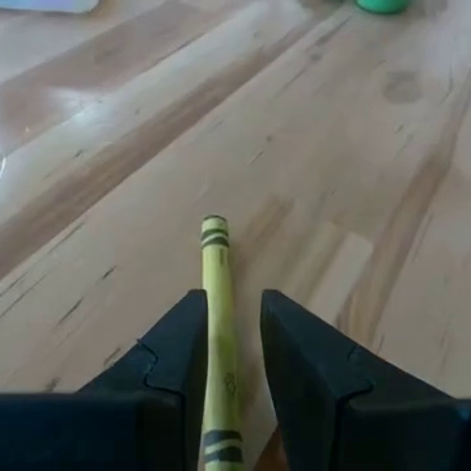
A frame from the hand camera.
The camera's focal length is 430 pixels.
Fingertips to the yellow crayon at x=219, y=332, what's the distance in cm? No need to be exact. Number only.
1
